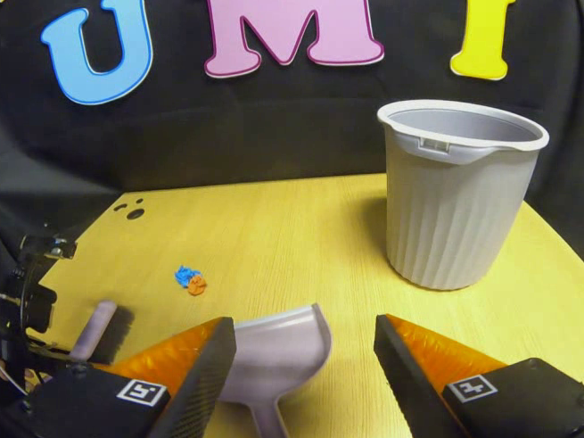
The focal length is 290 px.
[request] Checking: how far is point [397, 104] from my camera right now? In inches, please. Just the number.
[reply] 14.8
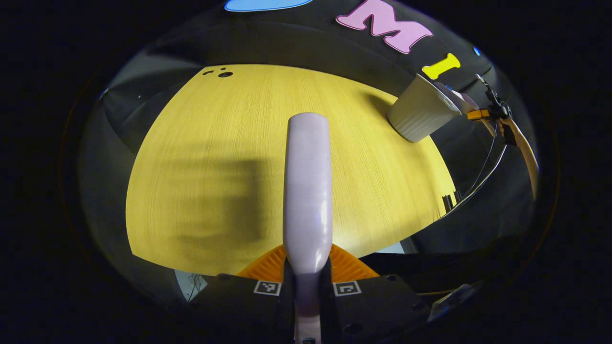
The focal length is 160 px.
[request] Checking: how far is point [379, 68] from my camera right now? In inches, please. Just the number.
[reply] 16.6
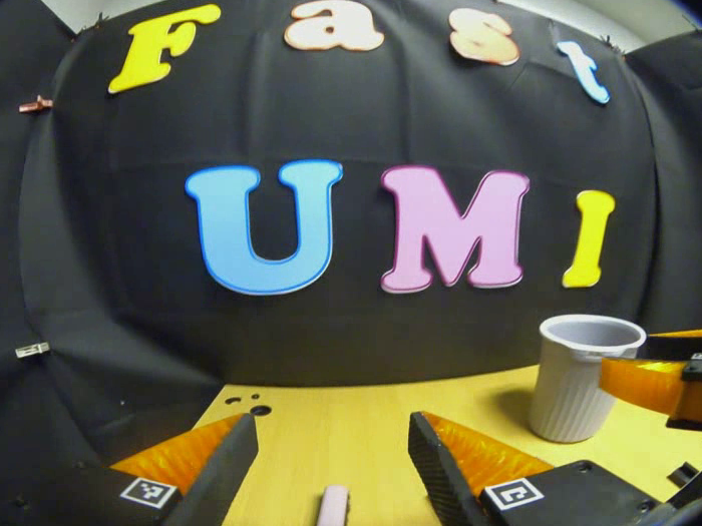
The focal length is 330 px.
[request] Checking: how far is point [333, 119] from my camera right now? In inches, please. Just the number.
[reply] 22.2
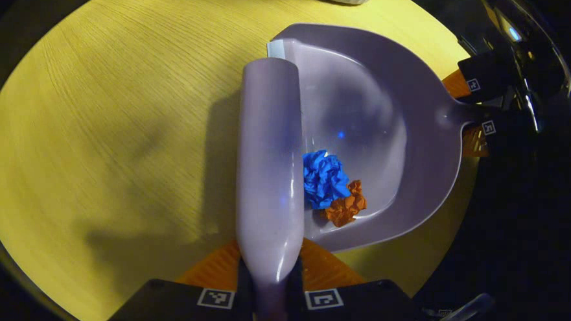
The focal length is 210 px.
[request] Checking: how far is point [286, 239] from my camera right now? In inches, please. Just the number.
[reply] 4.1
